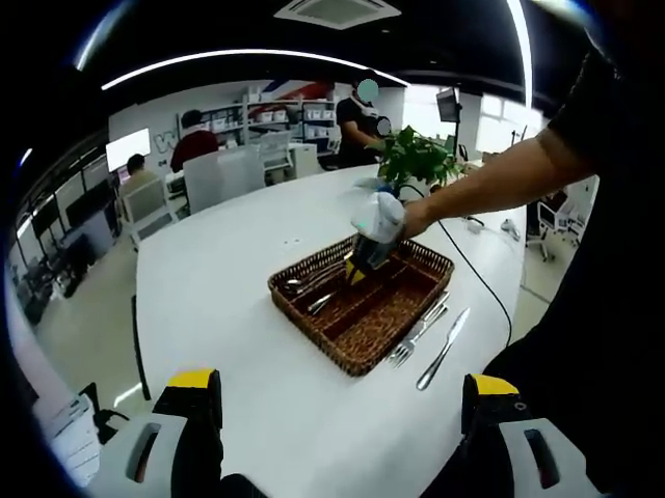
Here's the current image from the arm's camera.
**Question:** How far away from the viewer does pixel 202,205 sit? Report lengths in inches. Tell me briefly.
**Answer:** Pixel 202,205 sits 37.9 inches from the camera.

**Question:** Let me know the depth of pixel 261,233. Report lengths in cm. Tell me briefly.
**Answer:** The range from the camera to pixel 261,233 is 65.7 centimeters.

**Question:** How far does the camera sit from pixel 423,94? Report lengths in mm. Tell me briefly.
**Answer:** The depth of pixel 423,94 is 4011 millimeters.

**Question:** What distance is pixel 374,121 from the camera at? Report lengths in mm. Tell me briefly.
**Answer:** The distance between the lens and pixel 374,121 is 1390 millimeters.

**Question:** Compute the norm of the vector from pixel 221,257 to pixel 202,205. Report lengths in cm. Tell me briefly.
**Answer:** distance from pixel 221,257 to pixel 202,205 is roughly 66.8 centimeters

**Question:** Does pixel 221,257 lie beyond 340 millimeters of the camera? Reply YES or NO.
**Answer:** YES

